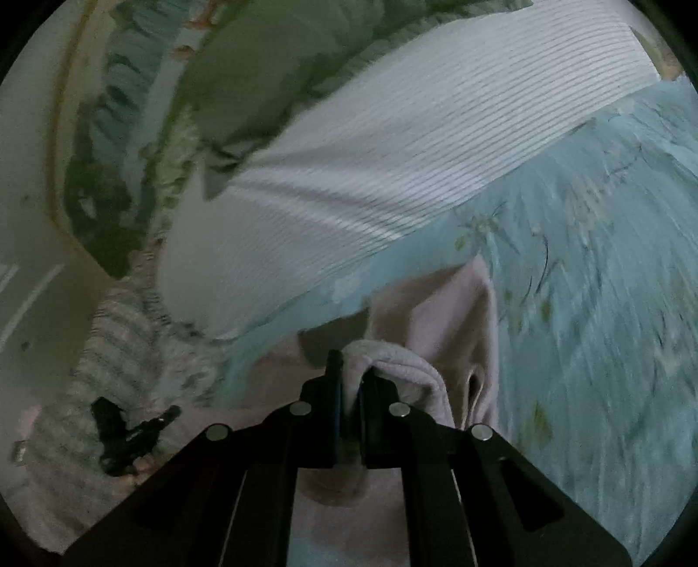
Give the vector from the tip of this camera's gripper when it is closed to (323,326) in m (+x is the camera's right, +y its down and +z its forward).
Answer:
(-0.038, 0.024, 0.298)

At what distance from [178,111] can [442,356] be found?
0.729 meters

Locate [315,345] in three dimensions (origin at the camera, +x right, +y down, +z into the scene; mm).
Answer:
(-48, 88, 410)

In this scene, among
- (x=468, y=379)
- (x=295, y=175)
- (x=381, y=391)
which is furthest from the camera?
(x=295, y=175)

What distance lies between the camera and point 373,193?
15.28 inches

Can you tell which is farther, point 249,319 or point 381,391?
point 249,319

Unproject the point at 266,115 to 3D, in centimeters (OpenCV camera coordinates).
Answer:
(-12.5, -27.0, 34.3)

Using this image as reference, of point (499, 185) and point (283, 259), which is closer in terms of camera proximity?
point (499, 185)

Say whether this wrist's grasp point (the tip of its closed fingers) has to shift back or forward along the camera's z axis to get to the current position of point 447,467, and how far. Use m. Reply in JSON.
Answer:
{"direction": "back", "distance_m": 0.077}

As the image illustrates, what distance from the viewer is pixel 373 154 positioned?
35.3cm

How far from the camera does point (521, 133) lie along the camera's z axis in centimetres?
26.4

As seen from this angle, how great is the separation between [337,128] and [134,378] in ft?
2.763

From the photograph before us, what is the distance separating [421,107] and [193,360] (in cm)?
84.5

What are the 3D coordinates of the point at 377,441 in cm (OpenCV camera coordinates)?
(0.9, 4.6, 7.1)

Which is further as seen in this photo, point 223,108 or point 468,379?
point 223,108

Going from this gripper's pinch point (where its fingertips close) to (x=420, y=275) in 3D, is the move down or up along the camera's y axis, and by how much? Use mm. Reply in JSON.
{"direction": "up", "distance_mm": 53}

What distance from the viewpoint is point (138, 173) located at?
25.39 inches

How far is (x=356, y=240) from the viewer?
0.443 meters

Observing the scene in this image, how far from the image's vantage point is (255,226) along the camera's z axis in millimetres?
465

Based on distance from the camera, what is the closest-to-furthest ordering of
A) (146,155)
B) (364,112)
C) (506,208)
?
(506,208), (364,112), (146,155)

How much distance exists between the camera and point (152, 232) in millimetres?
618

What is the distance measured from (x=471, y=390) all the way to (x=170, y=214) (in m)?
0.703

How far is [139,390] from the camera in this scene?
590 millimetres

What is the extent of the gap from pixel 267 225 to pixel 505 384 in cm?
43.3

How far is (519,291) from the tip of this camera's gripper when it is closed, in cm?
17.7

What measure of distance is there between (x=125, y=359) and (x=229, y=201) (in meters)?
0.596

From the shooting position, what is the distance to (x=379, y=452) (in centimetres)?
6.7
